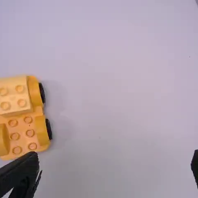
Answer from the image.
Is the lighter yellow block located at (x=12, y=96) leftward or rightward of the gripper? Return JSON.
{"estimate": "left"}
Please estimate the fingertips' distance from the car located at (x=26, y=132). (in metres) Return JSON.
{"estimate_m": 0.139}
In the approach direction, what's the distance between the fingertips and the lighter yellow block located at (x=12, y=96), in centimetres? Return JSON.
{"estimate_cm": 9.0}
